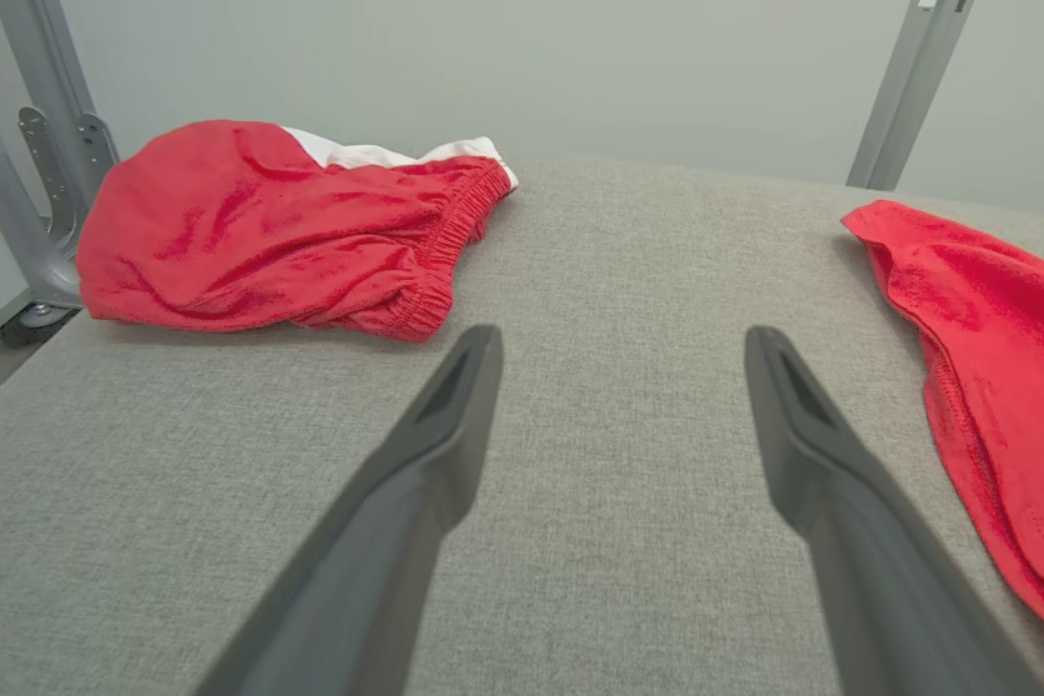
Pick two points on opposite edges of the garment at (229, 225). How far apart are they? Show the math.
Real span ~ 18.0 cm
Edges: (89, 216), (467, 242)
Span in the image = sqrt((467 - 89)**2 + (242 - 216)**2) = 379 px
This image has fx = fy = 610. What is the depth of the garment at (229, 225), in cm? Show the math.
Depth = focal length * real span / span in the image = 610 * 18.0 / 379 = 29.0 cm
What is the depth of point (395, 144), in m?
0.773
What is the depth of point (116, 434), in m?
0.230
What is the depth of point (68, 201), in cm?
74.7
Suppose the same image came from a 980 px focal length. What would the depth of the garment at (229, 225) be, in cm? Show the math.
Depth = focal length * real span / span in the image = 980 * 18.0 / 379 = 46.5 cm
